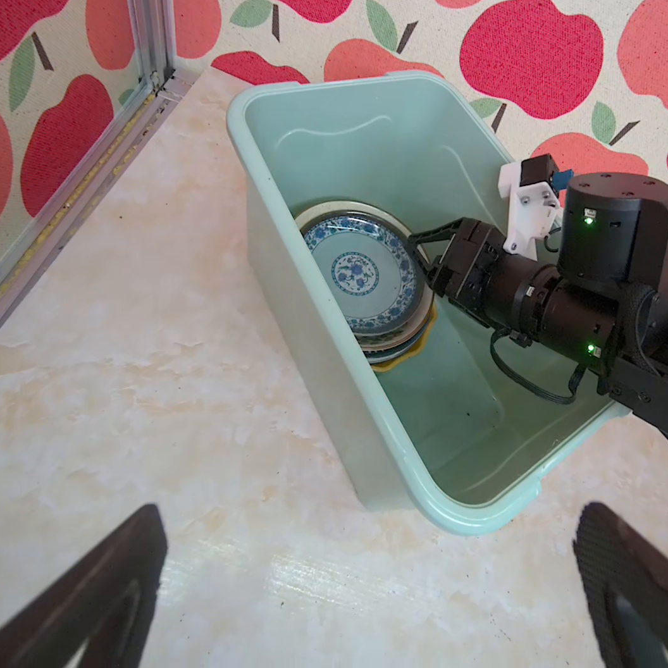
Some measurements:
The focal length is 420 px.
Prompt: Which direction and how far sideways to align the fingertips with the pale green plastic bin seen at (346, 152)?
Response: Should be 0.9 inches to the left.

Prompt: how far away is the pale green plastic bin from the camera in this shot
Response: I'd estimate 18.5 inches.

